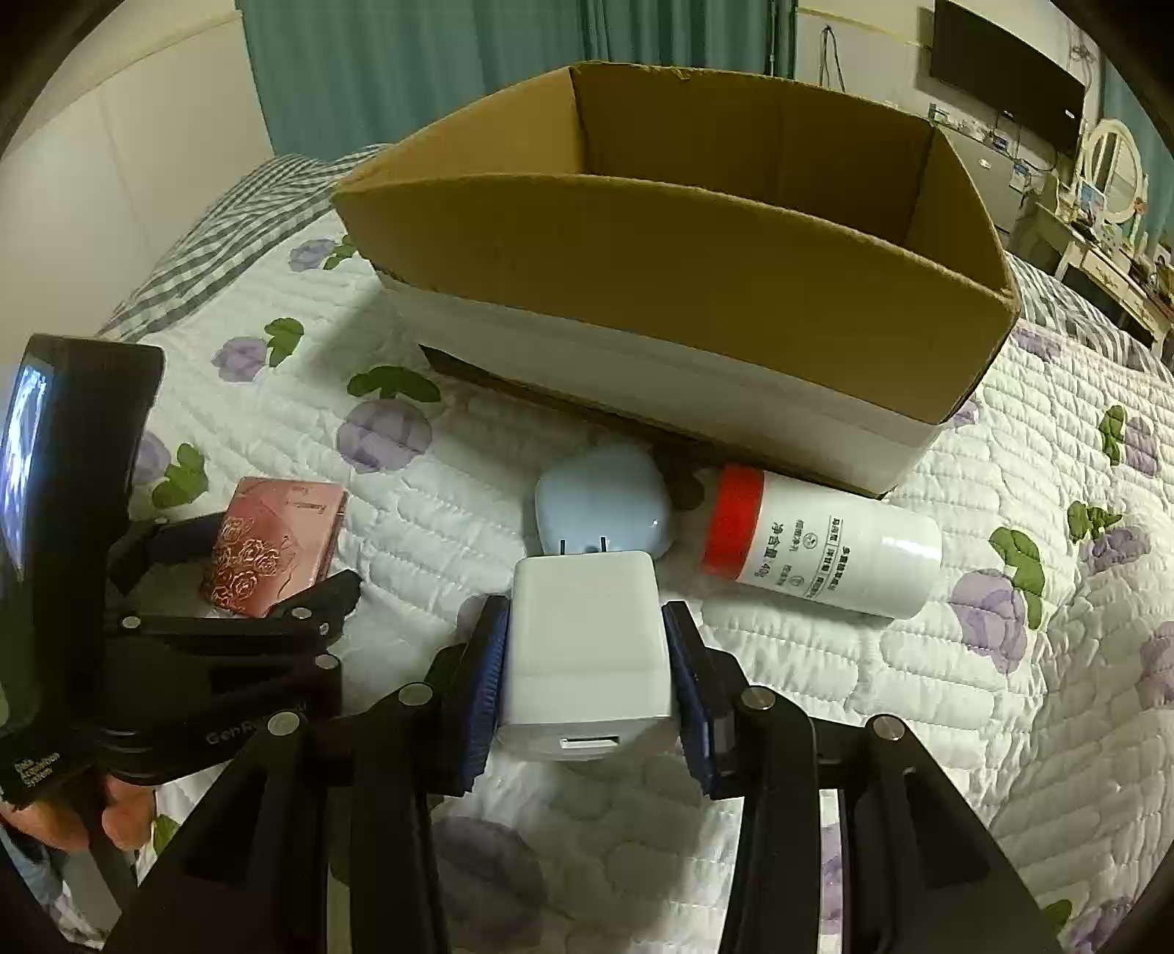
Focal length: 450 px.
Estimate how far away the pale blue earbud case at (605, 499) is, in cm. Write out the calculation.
True span ≈ 4.9 cm
Opposite edges: (533, 498), (670, 501)
Span in pixels = √((670 - 533)² + (501 - 498)²) = 137 px
Distance from the camera = focal length · true span / span in pixels = 450 · 4.9 / 137 = 16.1 cm
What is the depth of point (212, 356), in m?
0.203
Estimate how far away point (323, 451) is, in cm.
18.5
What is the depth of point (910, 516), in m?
0.114
